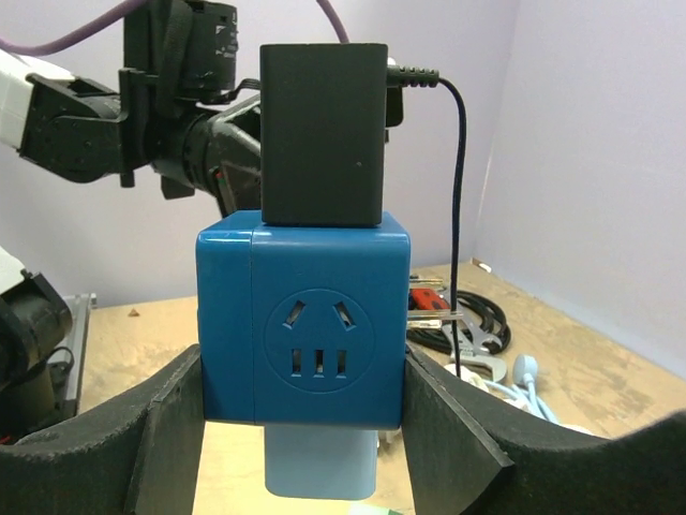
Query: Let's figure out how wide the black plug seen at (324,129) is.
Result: I'd say 33 millimetres.
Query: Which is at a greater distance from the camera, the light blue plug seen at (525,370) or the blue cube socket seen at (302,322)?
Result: The more distant is the light blue plug.
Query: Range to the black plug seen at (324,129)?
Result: 122 millimetres.
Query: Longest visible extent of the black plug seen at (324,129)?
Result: I'd say 47 millimetres.
